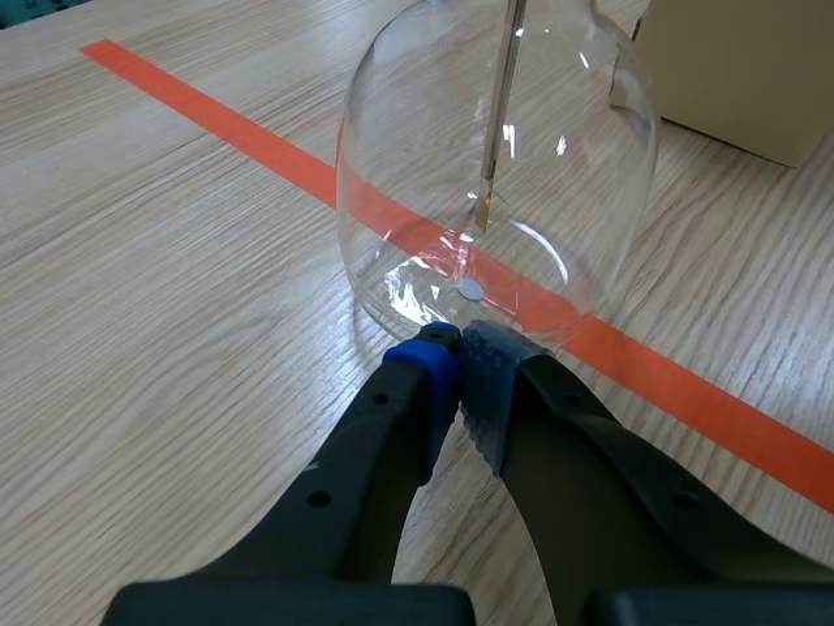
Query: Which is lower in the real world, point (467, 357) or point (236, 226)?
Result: Point (236, 226)
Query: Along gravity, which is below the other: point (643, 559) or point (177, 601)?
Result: Point (643, 559)
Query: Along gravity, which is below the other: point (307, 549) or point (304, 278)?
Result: Point (304, 278)
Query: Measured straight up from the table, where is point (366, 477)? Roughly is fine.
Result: About 8 centimetres
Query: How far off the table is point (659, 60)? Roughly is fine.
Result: About 3 centimetres
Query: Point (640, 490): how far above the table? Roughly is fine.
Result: About 8 centimetres
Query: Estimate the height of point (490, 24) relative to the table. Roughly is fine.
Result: About 10 centimetres
